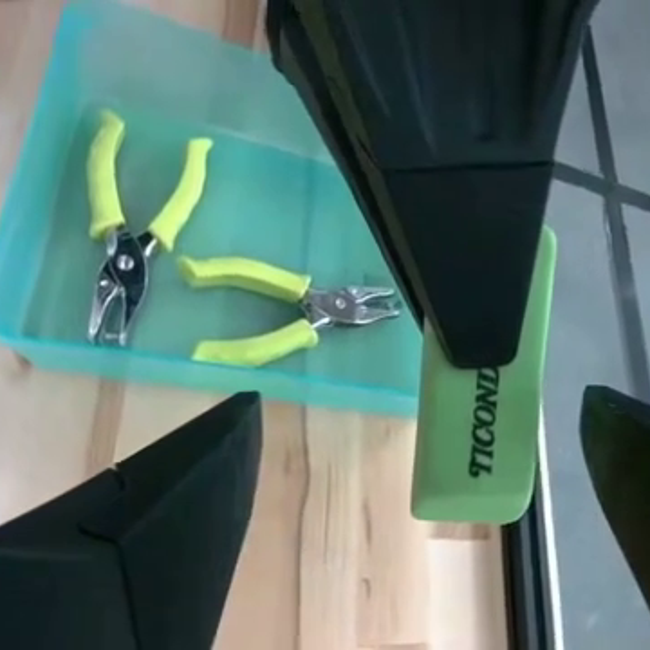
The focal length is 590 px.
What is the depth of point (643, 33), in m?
2.355
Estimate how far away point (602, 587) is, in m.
1.409
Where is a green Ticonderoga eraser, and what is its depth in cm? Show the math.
Position in the image: (479, 412)
Endpoints: (423, 368), (542, 378)
Size in pixels = √((542 - 423)² + (378 - 368)²) = 119 px
True size ≈ 2.1 cm
Depth = focal length × true size / size in pixels = 590 × 2.1 / 119 = 10.4 cm
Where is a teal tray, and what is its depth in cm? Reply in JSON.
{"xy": [186, 83], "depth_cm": 34.1}
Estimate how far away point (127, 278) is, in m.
0.304
